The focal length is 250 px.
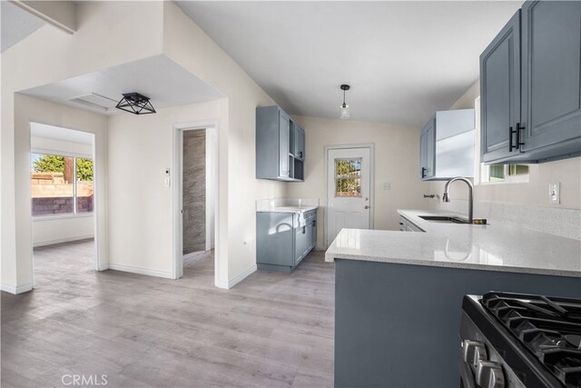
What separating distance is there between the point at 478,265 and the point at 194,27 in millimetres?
2988

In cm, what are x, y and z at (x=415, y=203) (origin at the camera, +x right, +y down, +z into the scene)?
(237, 17, 481)

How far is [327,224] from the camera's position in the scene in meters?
5.25

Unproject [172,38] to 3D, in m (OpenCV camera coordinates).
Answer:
(-1.04, -1.36, 2.22)

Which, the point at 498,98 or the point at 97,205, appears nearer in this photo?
the point at 498,98

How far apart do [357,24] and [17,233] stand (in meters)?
4.31

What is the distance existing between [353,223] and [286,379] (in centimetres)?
375

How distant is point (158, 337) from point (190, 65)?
2.47 meters

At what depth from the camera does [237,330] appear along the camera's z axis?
7.27ft

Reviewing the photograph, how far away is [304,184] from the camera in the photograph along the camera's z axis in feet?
17.6

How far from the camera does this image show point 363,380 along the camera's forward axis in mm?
1226

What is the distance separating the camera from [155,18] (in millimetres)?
2174

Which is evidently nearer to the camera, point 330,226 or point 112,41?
point 112,41

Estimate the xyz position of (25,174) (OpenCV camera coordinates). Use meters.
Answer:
(-3.19, -0.24, 3.05)

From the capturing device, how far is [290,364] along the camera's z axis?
179 cm

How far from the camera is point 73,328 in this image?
222cm

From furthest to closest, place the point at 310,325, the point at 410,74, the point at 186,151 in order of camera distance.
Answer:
1. the point at 186,151
2. the point at 410,74
3. the point at 310,325

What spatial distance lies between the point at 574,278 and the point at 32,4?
4079 millimetres

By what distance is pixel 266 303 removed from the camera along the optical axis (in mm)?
2742

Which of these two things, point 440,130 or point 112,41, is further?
point 440,130

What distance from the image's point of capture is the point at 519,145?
4.56ft

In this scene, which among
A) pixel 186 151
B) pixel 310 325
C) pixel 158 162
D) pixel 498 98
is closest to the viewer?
pixel 498 98

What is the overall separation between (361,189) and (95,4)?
4.57m
